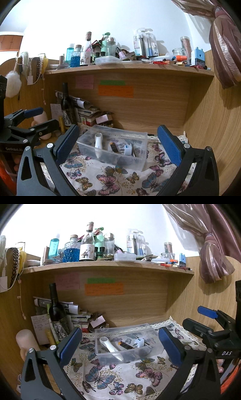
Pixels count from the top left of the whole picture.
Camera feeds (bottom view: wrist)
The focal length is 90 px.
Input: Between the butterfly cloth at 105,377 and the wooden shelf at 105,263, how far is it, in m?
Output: 0.355
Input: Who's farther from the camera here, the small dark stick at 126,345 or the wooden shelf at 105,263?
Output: small dark stick
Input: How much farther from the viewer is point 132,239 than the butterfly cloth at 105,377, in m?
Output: 0.183
